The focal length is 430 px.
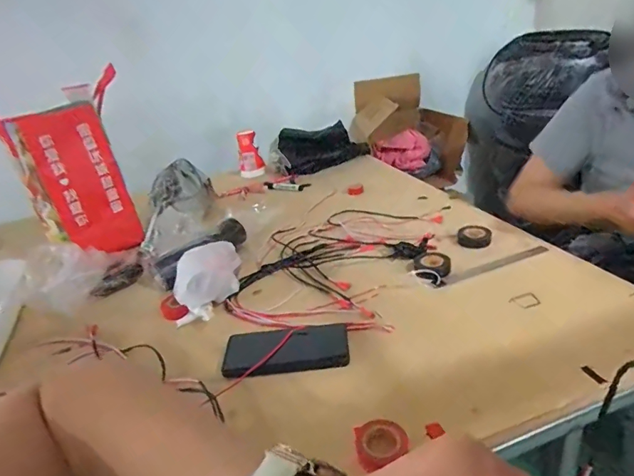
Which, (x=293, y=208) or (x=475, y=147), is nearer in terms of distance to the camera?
(x=293, y=208)

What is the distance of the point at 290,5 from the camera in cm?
111.1

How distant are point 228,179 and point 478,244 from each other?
0.854 meters

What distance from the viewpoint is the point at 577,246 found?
38.34 inches

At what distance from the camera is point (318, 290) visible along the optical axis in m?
0.719

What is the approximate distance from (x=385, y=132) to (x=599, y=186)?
1.230 meters

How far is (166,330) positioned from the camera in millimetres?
695

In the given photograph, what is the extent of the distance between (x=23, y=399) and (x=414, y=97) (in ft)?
6.226

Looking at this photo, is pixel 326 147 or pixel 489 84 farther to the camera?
pixel 489 84

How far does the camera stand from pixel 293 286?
74.3 cm

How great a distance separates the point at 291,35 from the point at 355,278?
0.815 meters

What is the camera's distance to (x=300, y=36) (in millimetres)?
1259

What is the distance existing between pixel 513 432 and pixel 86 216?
884 mm

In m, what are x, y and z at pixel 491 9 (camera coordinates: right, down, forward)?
(0.738, -0.967, 1.822)

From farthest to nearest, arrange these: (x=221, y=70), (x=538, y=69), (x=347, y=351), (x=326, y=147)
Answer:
1. (x=538, y=69)
2. (x=326, y=147)
3. (x=221, y=70)
4. (x=347, y=351)

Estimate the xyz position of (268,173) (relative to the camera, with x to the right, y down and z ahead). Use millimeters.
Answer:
(-157, -210, 1404)

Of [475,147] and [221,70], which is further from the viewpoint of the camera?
[475,147]

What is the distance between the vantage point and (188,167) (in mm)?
1144

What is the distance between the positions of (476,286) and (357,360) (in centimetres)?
23.8

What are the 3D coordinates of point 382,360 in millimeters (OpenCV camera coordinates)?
(84, 159, 557)

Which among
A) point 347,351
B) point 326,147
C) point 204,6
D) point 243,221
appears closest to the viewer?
point 347,351

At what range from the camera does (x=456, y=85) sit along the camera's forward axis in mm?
2052

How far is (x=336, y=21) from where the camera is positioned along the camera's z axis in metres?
1.319
